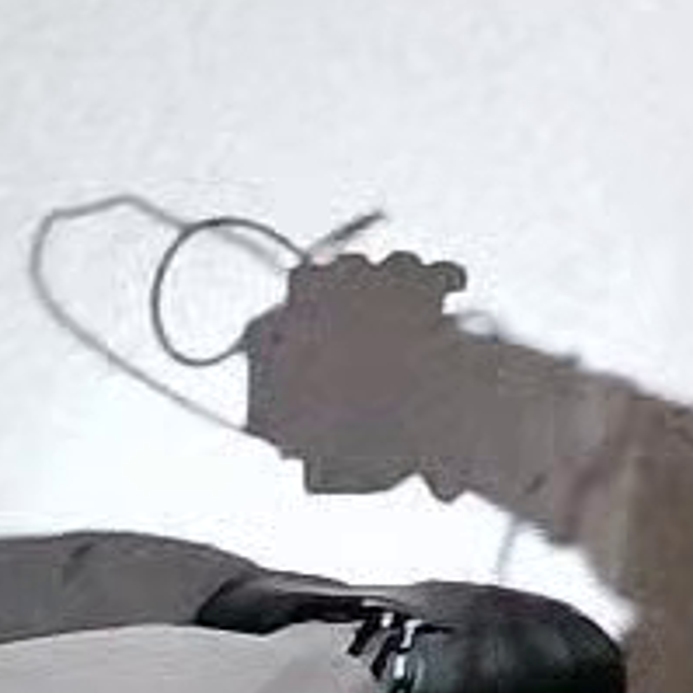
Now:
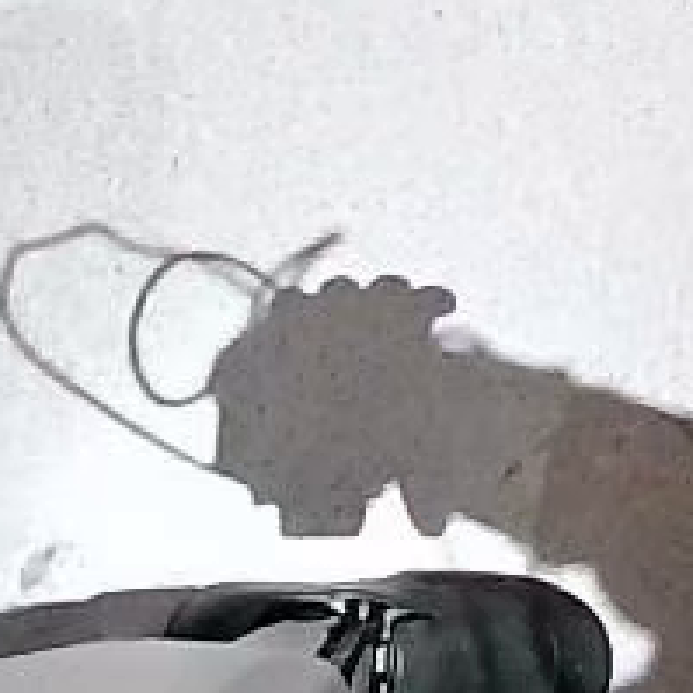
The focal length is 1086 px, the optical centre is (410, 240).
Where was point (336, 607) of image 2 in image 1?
[361, 610]
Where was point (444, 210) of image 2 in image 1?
[476, 223]
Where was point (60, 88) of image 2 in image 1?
[105, 93]
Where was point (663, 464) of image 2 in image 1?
[685, 481]
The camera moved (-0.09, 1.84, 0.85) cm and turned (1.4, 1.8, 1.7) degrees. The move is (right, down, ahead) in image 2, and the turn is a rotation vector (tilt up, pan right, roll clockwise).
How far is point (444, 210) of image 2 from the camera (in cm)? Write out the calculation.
In image 1: (476, 223)
Lens distortion: small
With the camera's turn undone = (476, 223) rotated by (-1.4, -1.8, -1.7) degrees = (442, 248)
Shift in y = 248 - 210 = 38 px
Pixels from centre = 248 - 240 = 8 px
Depth = (focal length * move down - pixels from centre * move ahead) / shift = (1086 * 1.84 - 8 * 0.85) / 38 = (1998.24 - 6.8) / 38 = 1991.44 / 38 = 52.4 cm
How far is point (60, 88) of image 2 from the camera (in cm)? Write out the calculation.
In image 1: (105, 93)
Lens distortion: small
With the camera's turn undone = (105, 93) rotated by (-1.4, -1.8, -1.7) degrees = (65, 128)
Shift in y = 128 - 88 = 40 px
Pixels from centre = 128 - 240 = -112 px
Depth = (focal length * move down - pixels from centre * move ahead) / shift = (1086 * 1.84 - (-112) * 0.85) / 40 = (1998.24 - (-95.2)) / 40 = 2093.44 / 40 = 52.3 cm
